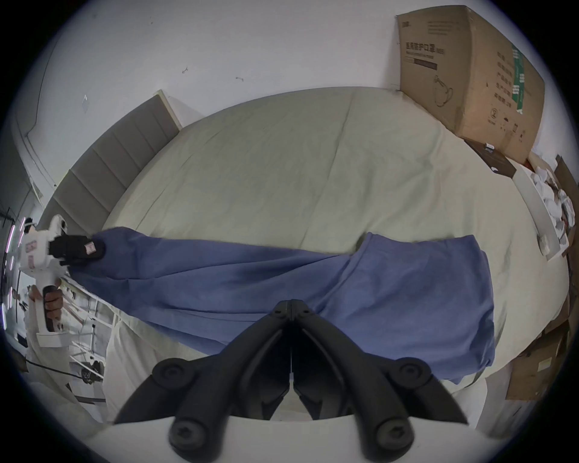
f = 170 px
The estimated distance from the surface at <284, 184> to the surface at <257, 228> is 98 millimetres.
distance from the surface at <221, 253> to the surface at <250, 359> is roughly 200 millimetres
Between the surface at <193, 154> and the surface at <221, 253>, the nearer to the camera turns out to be the surface at <221, 253>.
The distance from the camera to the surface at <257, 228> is 258 millimetres.
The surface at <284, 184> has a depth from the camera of 299 millimetres.
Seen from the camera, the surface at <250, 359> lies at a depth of 53 millimetres.
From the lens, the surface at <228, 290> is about 194 millimetres away.
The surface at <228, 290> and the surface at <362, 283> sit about 154 millimetres from each other.
